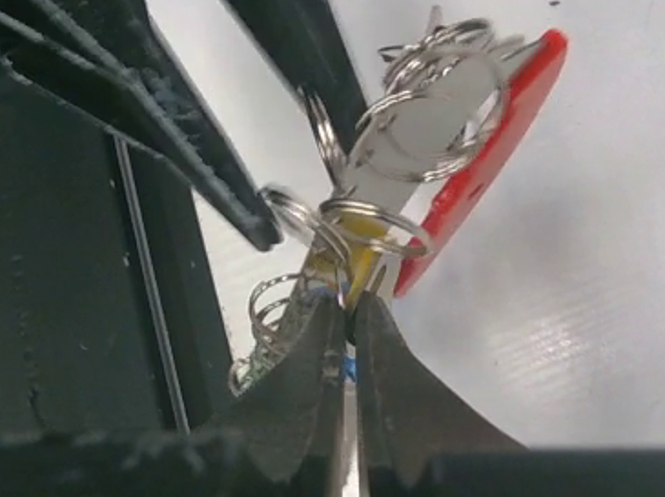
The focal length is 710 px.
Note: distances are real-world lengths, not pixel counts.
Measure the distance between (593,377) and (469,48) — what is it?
0.527 ft

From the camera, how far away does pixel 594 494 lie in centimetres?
3.2

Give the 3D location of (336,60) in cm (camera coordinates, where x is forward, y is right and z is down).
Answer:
(13.3, 0.1, -3.5)

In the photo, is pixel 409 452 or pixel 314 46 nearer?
pixel 409 452

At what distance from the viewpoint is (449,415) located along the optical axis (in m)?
0.09

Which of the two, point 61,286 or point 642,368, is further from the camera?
point 61,286

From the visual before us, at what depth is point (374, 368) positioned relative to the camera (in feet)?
0.34

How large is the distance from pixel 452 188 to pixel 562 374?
0.13 m

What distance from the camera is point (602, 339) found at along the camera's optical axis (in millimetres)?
256

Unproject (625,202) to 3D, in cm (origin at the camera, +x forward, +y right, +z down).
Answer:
(26.3, 11.1, -1.7)

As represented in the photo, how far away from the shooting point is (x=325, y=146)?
143 mm

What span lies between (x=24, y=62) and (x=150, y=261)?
0.18 meters

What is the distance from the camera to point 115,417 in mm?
313

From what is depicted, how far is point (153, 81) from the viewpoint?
4.86 inches

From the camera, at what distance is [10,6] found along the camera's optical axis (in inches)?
5.44

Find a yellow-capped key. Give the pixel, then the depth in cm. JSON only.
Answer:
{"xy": [359, 261], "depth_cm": 14.7}

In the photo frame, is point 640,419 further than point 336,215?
Yes

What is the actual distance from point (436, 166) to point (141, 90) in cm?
5.9
